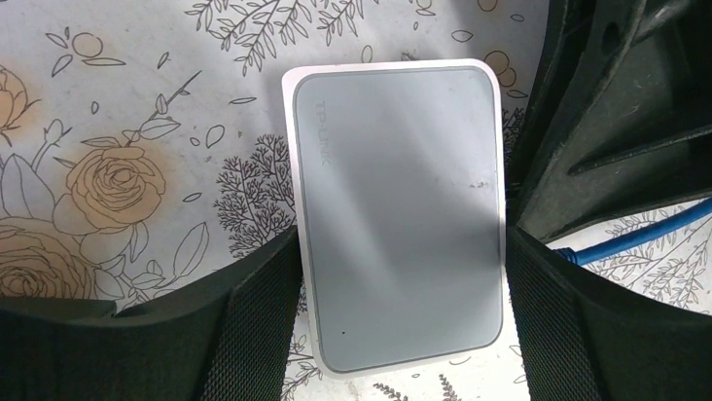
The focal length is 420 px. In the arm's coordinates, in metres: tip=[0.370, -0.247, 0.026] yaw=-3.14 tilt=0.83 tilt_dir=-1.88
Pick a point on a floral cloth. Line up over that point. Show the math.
Floral cloth: at (159, 29)
Spot straight below the gripper: (408, 230)
Gap right in the picture ≈ -0.080 m
Gap up in the picture ≈ 0.067 m
Picture right, in the arm's axes = (cos(yaw), sin(yaw)) = (cos(-3.14), sin(-3.14)) = (-1.000, -0.002)
Picture up, in the arm's axes = (-sin(yaw), cos(yaw)) = (0.002, -1.000)
Move = gap right × picture right + gap up × picture up = -0.080 × (-1.000, -0.002) + 0.067 × (0.002, -1.000) = (0.080, -0.067) m
Goal = tip + move = (0.370, -0.247) + (0.080, -0.067) = (0.450, -0.314) m
Length of the move = √(0.080² + (-0.067)²) = 0.104 m
Already lined up (within 0.02 m)? 0.104 ≥ 0.02, so no
